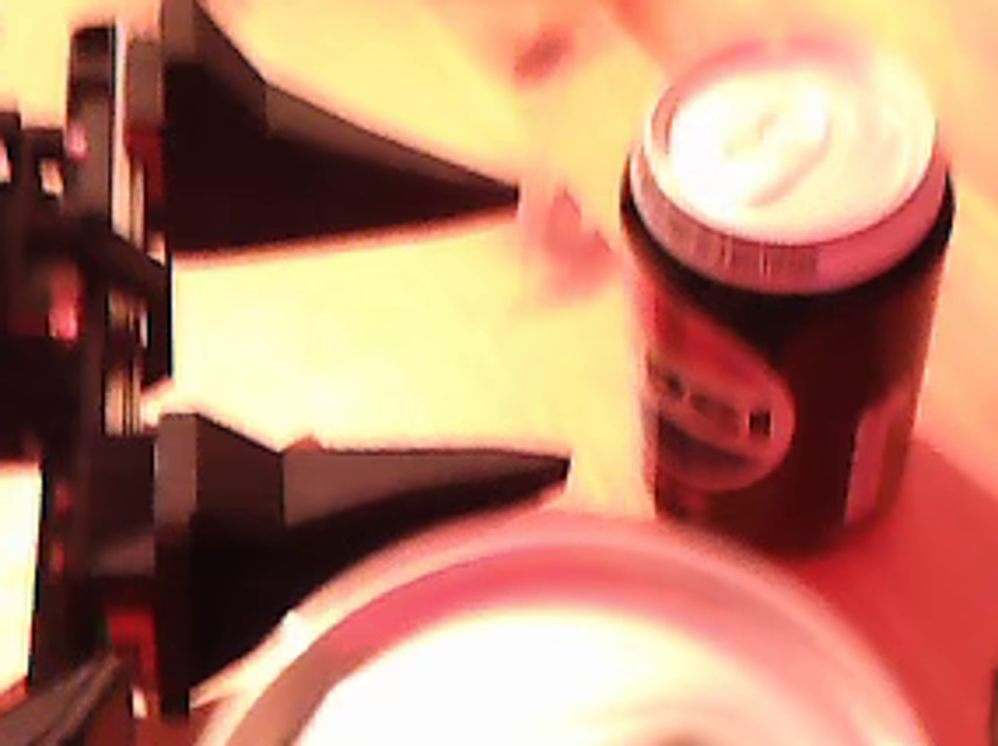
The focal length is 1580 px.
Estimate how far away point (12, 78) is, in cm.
49.8
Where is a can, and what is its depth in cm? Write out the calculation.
Pixel: (786, 197)
Endpoints: (639, 294), (936, 294)
Apparent size = 936 - 639 = 297 px
True size ≈ 5.8 cm
Distance from the camera = focal length * true size / apparent size = 1580 * 5.8 / 297 = 30.9 cm
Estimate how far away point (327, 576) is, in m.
0.296
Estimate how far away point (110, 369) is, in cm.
28.8
